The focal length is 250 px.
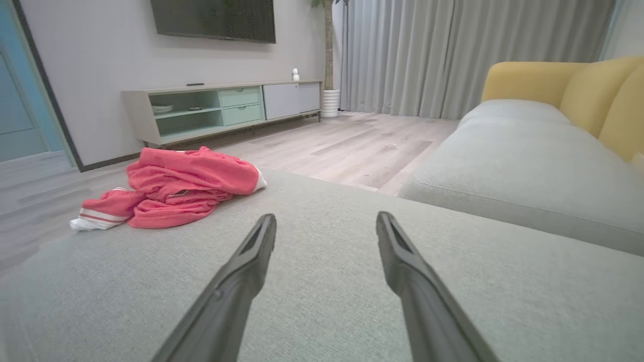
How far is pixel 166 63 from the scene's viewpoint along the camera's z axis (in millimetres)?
1991

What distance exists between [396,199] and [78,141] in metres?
2.246

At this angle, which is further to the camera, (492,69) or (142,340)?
(492,69)

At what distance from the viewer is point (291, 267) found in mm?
276

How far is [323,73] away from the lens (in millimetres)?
3617

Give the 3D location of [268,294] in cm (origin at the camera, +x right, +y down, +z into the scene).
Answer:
(-5.4, 9.4, 24.6)

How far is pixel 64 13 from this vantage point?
142.4 cm

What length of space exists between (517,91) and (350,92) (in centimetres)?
242.4

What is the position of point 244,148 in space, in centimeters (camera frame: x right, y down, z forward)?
(-68.0, -45.8, 217.1)

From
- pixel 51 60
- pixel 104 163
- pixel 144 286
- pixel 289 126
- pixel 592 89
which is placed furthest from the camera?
pixel 289 126

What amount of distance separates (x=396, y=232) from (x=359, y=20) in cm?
437.1

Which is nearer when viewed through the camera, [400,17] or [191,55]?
[191,55]

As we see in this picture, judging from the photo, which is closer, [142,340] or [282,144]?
[142,340]

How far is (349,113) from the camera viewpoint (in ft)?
12.777

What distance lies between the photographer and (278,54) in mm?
2904

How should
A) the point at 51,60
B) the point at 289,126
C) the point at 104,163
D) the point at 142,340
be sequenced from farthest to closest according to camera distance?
the point at 289,126
the point at 104,163
the point at 51,60
the point at 142,340

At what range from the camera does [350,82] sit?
3.997m

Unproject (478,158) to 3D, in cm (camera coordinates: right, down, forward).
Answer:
(42.1, -11.4, 66.2)

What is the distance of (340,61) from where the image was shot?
393.8cm

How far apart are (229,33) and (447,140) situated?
2291mm

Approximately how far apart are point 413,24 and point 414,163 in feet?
8.477

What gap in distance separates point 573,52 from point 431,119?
155.7 cm

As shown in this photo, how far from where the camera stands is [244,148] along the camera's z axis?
220.2 cm
